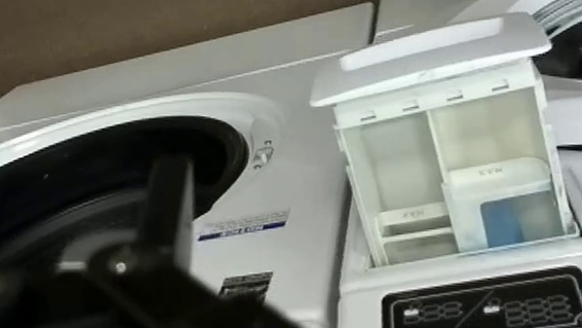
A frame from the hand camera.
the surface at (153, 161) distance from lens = 1032 millimetres.
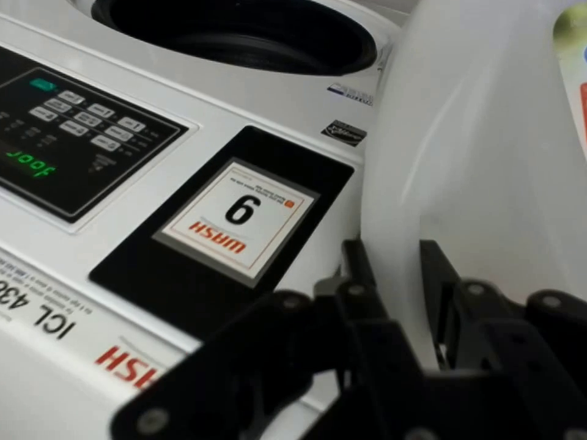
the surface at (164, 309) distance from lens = 279 millimetres.
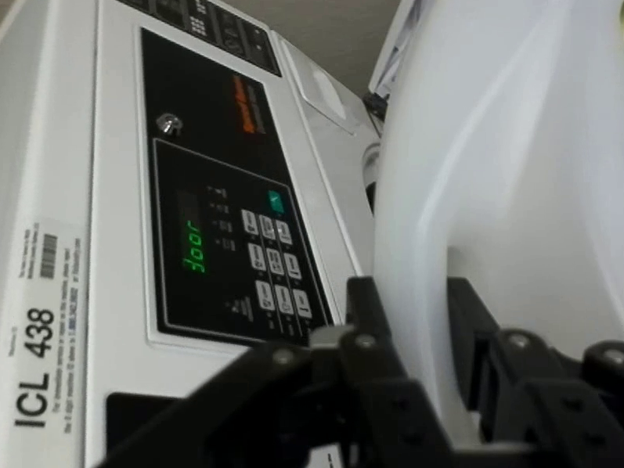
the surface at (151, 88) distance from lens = 476 millimetres.
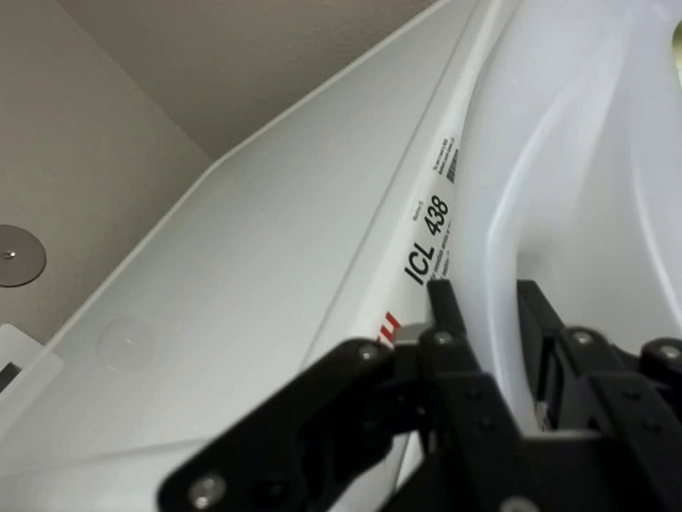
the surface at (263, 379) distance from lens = 241 millimetres.
